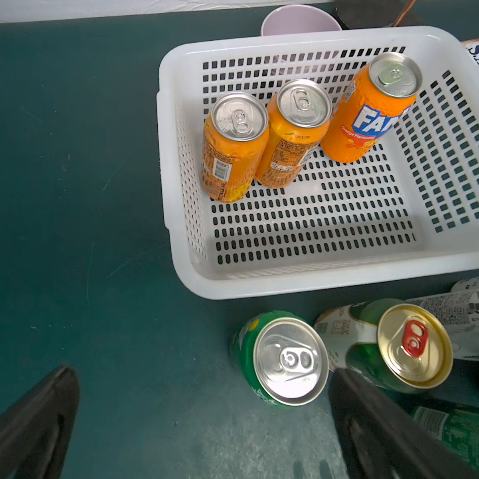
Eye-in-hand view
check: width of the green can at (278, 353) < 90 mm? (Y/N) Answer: Y
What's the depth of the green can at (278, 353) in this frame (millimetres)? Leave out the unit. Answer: 194
